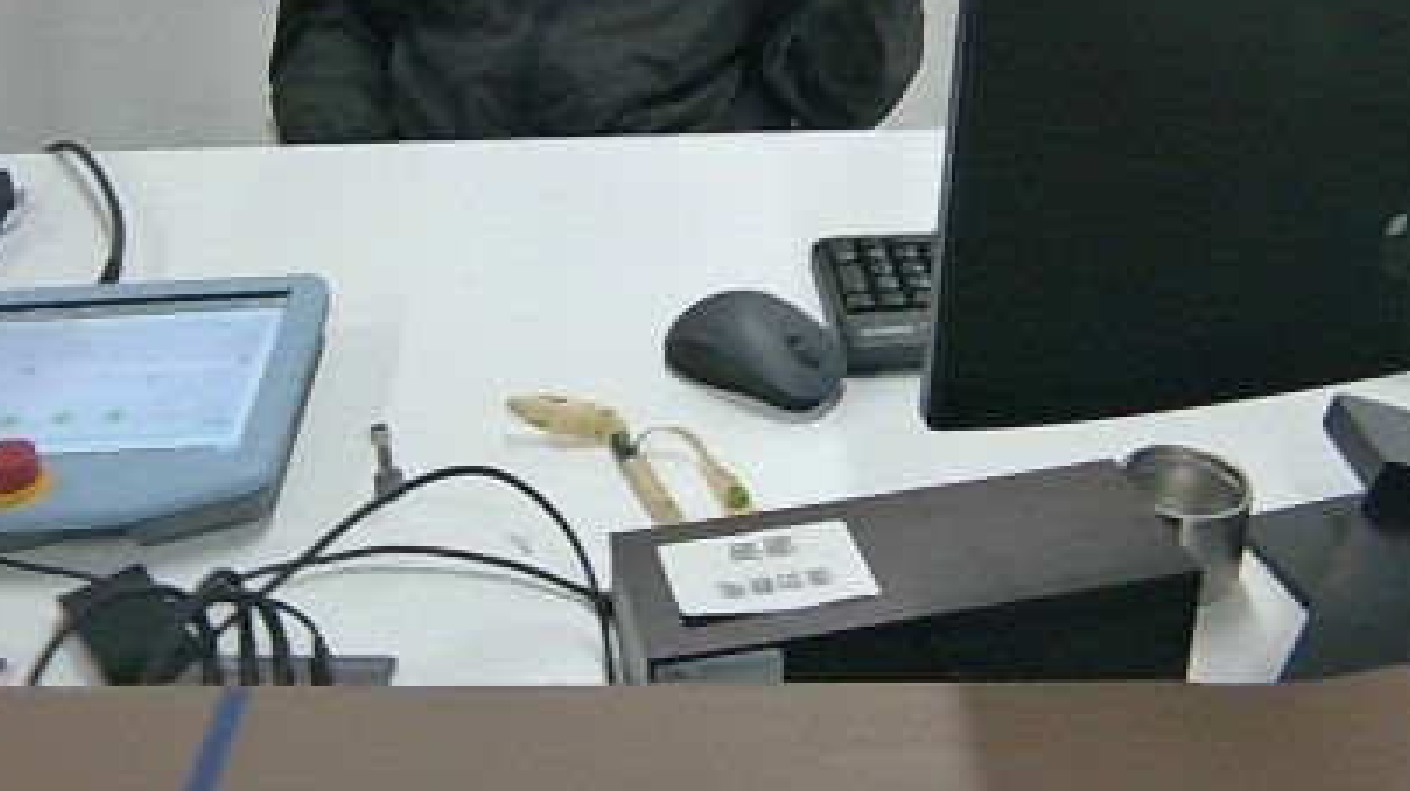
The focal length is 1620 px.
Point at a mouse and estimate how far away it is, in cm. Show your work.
Location: (753, 344)
Edge pixels: (678, 320), (841, 372)
Size in the image = √((841 − 678)² + (372 − 320)²) = 171 px
True size ≈ 9.5 cm
Distance from the camera = focal length × true size / size in the image = 1620 × 9.5 / 171 = 90.0 cm
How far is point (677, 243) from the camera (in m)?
1.05
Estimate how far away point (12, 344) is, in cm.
92.5
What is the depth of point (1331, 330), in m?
0.62
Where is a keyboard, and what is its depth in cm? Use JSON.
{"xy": [879, 274], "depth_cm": 96.4}
